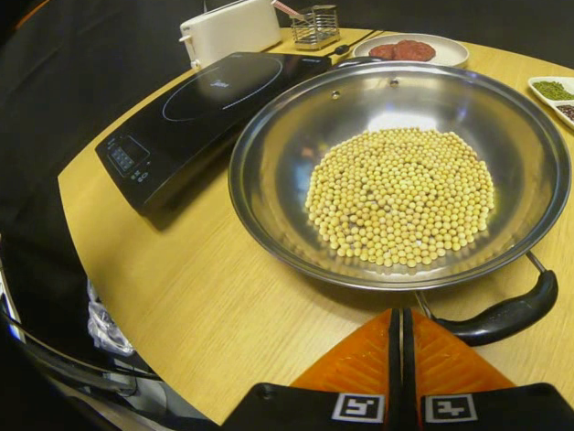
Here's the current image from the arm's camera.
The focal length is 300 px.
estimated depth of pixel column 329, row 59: 37.8 cm
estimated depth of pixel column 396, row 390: 7.8 cm
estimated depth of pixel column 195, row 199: 32.4 cm
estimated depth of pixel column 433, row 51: 40.8 cm
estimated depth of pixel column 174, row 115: 36.9 cm
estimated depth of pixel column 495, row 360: 13.9 cm
